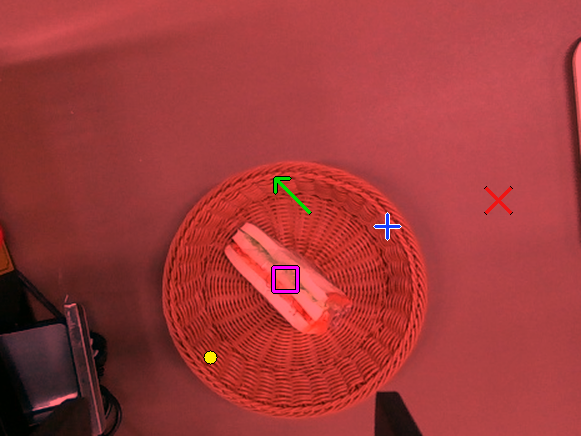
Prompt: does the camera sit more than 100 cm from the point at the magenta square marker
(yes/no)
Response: No

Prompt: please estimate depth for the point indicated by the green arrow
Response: ~51.8 cm

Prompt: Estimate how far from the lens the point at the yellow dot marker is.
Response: ~56.0 cm

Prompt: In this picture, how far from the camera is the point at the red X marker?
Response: ~57.3 cm

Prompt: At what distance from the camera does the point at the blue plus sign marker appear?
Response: ~53.1 cm

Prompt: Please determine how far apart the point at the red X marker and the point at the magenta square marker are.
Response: ~27.8 cm

